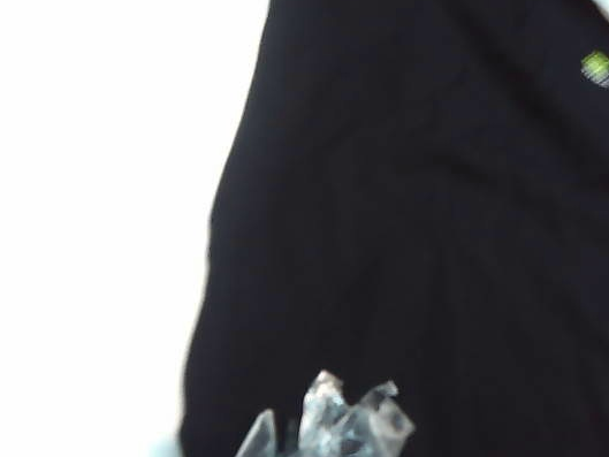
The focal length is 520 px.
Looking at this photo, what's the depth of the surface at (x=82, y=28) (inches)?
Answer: 8.9
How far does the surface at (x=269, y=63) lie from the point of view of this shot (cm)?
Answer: 27.8
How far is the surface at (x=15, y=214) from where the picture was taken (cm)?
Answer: 18.3
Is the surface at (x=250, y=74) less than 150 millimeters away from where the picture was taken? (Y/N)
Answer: N
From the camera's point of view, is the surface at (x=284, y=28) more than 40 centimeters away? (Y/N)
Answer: N
